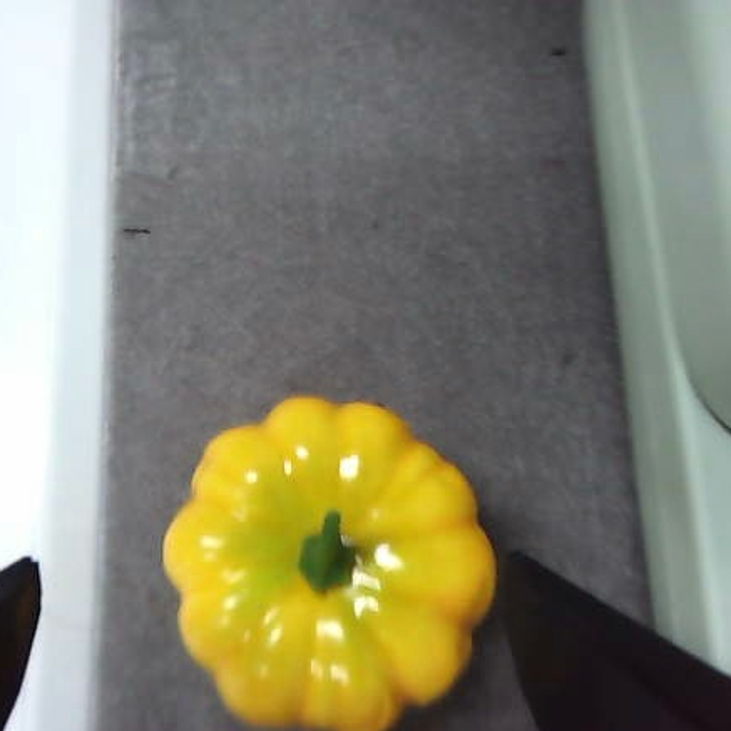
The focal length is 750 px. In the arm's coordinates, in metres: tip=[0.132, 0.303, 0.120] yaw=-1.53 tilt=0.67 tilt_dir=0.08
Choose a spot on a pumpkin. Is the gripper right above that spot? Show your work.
Pumpkin: pixel (328, 561)
Where the gripper would land: (280, 593)
Offset right in the image ≈ 0.010 m
Offset up in the image ≈ 0.007 m
Image right, in the arm's axes = (cos(yaw), sin(yaw)) = (cos(-1.53), sin(-1.53)) = (0.041, -0.999)
Image up, in the arm's axes = (-sin(yaw), cos(yaw)) = (0.999, 0.041)
Move = offset right × image right + offset up × image up = 0.010 × (0.041, -0.999) + 0.007 × (0.999, 0.041) = (0.007, -0.010) m
New position = tip + move = (0.132, 0.303) + (0.007, -0.010) = (0.139, 0.293) m
Distance to move = √(0.007² + (-0.010)²) = 0.012 m
Lined up (within 0.02 m)? 0.012 < 0.02, so yes
